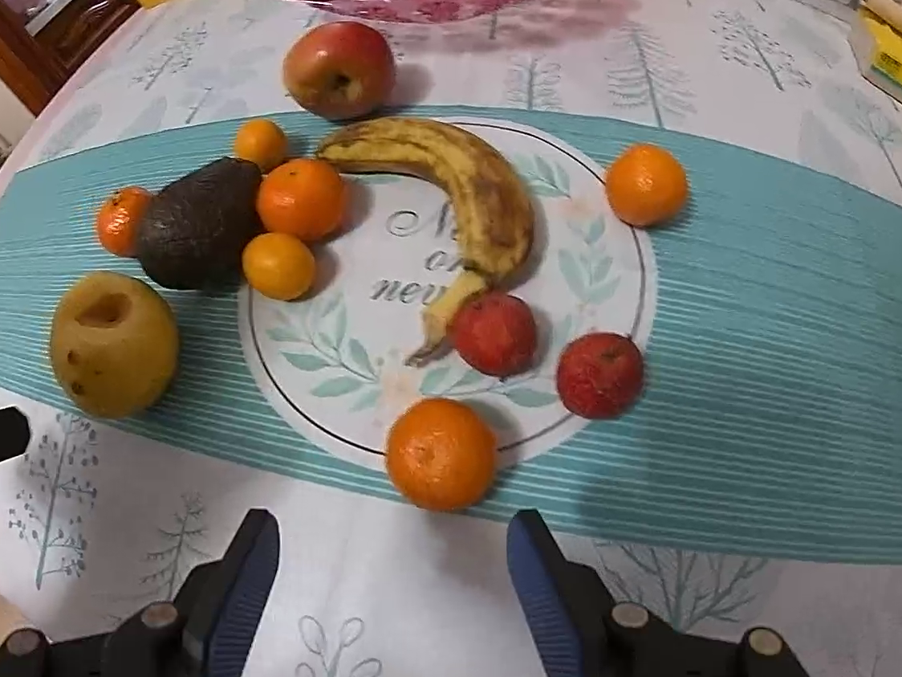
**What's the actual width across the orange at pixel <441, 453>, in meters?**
0.039 m

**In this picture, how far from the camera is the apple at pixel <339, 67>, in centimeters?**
23.0 cm

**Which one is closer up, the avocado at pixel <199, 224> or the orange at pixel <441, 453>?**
The orange

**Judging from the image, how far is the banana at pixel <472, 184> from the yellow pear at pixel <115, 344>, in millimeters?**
173 mm

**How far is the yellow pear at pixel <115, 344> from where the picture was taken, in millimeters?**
190 mm

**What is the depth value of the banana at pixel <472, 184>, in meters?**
0.202 m

